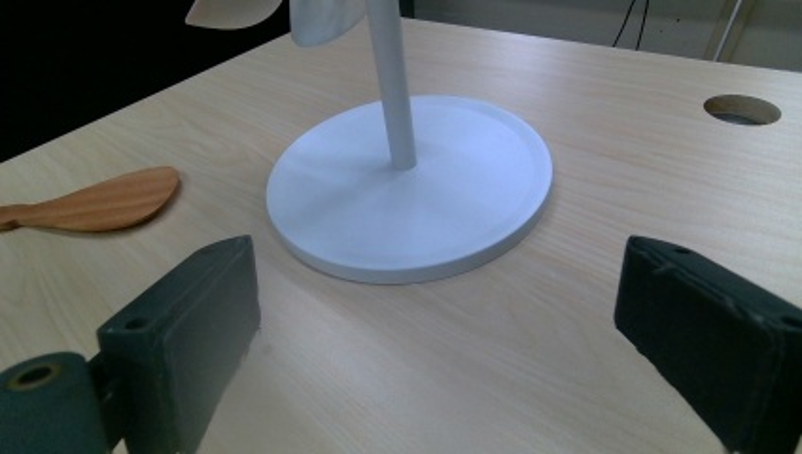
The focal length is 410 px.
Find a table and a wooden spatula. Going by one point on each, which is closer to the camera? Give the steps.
Table: at (585, 263), depth: about 23.3 cm
Wooden spatula: at (101, 201), depth: about 32.9 cm
Depths: 23.3 < 32.9
Closer: table
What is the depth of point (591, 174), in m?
0.289
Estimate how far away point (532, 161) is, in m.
0.288
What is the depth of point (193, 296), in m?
0.070
